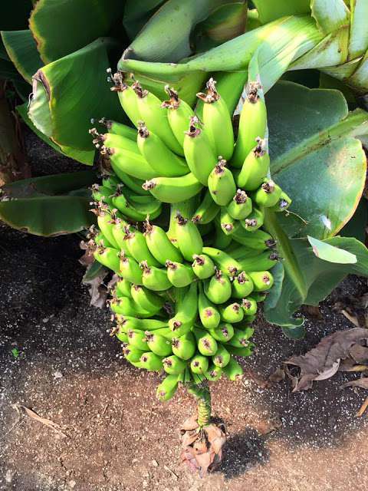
Input: How much is the width of the banana stem located at x=202, y=403, in metres? Answer in JSON.
Output: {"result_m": 0.03}
Input: What's the camera depth reading for the green banana located at x=250, y=125, in metres? Answer in JSON.
Output: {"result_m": 1.17}
Input: How long is the fallen leaf located at x=40, y=419 from one end to the other, in metres? Answer in JSON.
Output: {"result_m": 0.17}
